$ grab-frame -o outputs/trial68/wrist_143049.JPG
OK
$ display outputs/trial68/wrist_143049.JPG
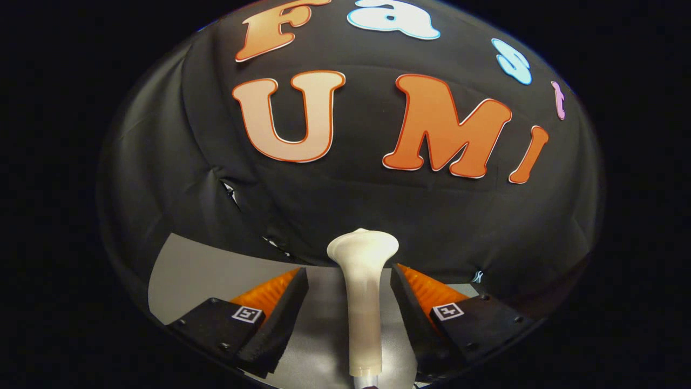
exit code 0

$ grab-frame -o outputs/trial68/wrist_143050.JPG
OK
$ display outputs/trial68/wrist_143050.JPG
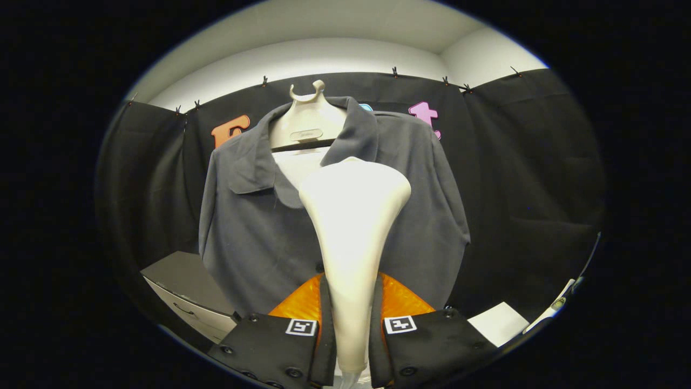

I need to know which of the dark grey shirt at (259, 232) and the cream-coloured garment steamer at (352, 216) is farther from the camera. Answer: dark grey shirt
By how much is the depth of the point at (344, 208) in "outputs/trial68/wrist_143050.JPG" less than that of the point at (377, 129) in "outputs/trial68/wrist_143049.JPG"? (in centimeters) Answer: 34.3
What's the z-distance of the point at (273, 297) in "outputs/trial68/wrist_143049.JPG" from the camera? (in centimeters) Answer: 8.9
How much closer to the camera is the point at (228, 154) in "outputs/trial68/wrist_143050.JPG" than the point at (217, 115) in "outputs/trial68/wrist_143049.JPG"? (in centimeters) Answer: 17.3
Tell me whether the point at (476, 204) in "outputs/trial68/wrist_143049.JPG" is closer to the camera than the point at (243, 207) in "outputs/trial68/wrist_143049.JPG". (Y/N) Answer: Y
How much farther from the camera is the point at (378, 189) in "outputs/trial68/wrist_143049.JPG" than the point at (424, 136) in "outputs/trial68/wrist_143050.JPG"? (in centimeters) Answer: 37.2
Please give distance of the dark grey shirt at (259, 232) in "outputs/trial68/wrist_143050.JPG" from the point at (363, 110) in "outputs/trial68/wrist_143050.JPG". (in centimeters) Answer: 27.1
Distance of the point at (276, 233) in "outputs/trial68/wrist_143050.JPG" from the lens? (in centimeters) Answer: 23.5
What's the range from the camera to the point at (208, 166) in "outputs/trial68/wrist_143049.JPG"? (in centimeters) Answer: 53.8
